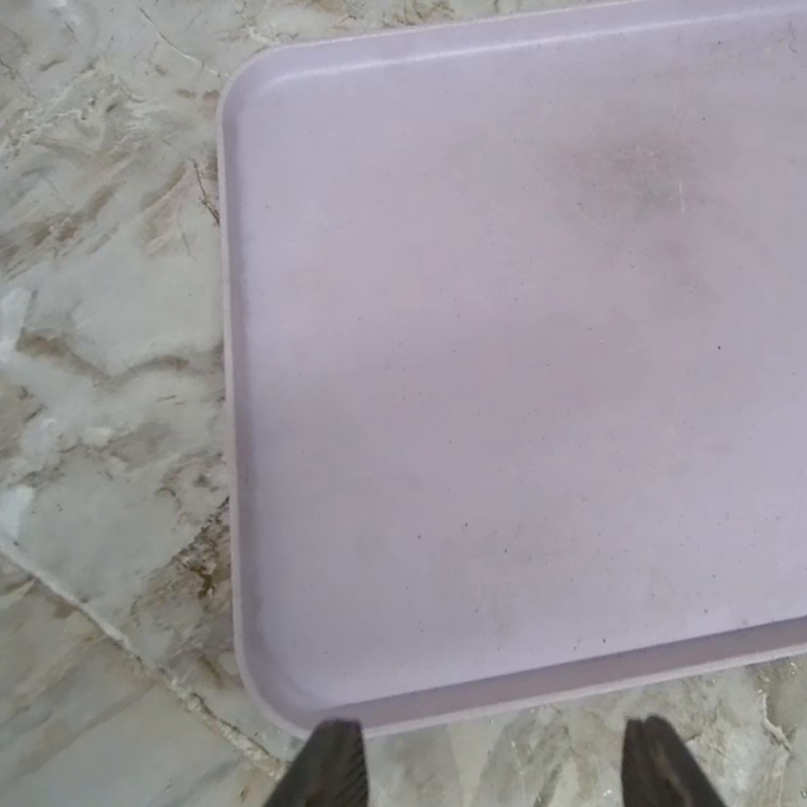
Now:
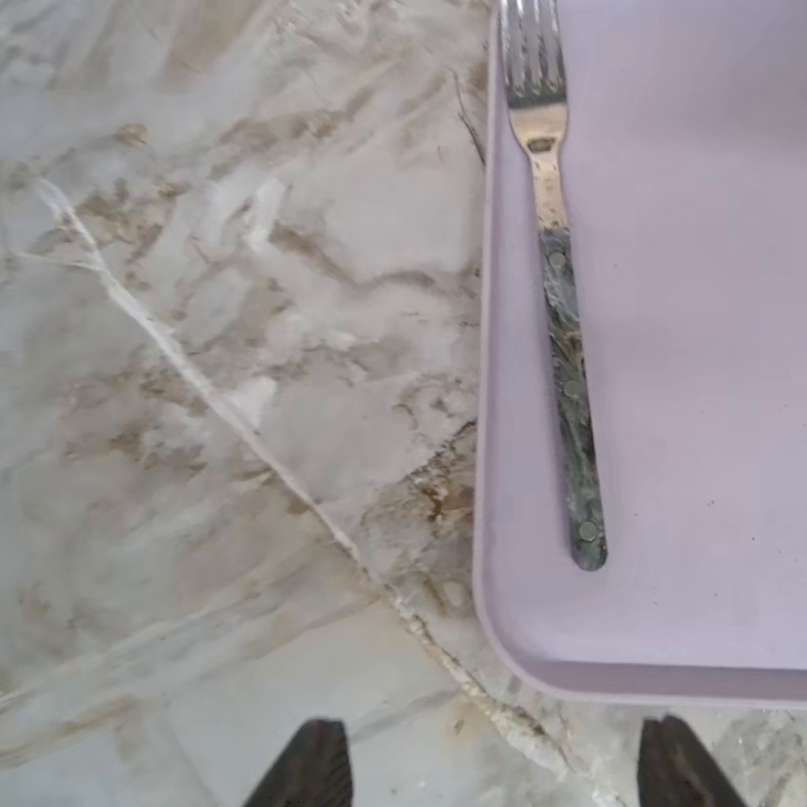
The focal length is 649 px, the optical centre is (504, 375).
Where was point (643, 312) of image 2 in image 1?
[388, 360]
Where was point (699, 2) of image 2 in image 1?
[418, 69]
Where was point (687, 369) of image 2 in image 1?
[433, 405]
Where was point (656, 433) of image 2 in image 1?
[408, 470]
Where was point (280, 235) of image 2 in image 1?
[27, 342]
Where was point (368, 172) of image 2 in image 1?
[114, 267]
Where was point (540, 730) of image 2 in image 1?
hidden
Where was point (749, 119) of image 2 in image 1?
[471, 168]
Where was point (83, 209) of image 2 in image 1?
out of view
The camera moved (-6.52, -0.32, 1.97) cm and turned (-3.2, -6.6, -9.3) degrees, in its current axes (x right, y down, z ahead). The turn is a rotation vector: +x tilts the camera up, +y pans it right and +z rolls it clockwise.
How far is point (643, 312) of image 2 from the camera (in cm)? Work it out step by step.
In image 1: (388, 360)
Lens distortion: small
With the camera's turn undone = (388, 360) rotated by (3.2, 6.6, 9.3) degrees = (470, 312)
Disparity in x = 470 − 643 = -173 px
Pixels from centre = 470 − 504 = -34 px
Depth = (focal length × move right − pixels from centre × move ahead) / disparity = (649 × (-6.52) − (-34) × 1.97) / (-173) = (-4231.48 − (-66.98)) / (-173) = -4164.5 / (-173) = 24.1 cm
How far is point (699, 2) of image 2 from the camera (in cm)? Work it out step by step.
In image 1: (418, 69)
Lens distortion: small, but non-square pixels can throw off triangulation
Depth ≈ 27.4 cm
